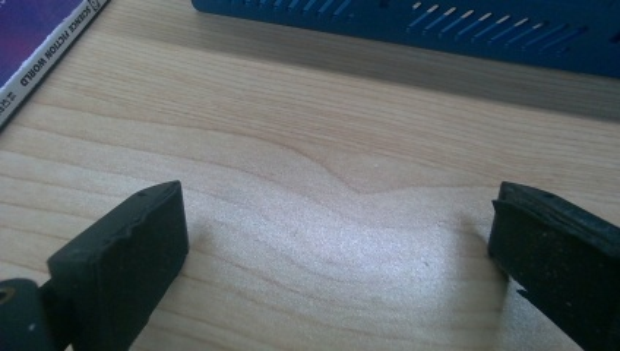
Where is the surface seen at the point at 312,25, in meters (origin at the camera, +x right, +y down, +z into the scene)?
(0.001, -0.065, 0.139)

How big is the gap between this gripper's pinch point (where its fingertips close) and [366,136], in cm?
2.3

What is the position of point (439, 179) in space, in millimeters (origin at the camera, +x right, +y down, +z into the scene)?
(44, 1, 106)

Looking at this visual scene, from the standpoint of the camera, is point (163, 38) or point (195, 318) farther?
point (163, 38)

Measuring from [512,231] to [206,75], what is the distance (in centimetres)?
11.7

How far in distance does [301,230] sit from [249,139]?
0.127ft

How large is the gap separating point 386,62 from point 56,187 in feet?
0.43

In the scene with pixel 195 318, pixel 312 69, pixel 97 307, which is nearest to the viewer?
pixel 97 307

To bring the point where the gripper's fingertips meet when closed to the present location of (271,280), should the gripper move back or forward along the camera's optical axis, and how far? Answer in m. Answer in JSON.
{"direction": "back", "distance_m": 0.021}

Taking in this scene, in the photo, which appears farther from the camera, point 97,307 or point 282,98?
point 282,98

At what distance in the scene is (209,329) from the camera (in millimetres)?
86

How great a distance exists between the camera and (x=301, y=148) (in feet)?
0.37

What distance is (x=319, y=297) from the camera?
3.52 inches

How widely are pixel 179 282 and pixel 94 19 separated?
0.426 feet

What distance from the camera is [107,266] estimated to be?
5.2cm

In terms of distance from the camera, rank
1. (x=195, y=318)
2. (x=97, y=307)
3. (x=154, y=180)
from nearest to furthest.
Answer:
(x=97, y=307)
(x=195, y=318)
(x=154, y=180)

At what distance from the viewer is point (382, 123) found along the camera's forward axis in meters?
0.12

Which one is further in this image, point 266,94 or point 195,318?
point 266,94

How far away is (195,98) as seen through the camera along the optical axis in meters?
0.12

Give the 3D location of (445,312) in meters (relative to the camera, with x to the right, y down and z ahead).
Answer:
(0.037, 0.038, 0.087)

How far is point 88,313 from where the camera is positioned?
0.167 feet

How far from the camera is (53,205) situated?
103 mm

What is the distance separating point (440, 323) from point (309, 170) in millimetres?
60

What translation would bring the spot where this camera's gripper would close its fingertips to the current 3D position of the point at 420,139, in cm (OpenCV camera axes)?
(3.1, -1.9, 0.1)

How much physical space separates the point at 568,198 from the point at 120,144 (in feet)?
0.51

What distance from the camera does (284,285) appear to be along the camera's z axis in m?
0.09

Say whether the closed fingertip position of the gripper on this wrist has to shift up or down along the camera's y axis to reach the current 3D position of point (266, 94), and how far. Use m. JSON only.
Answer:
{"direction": "up", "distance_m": 0.038}
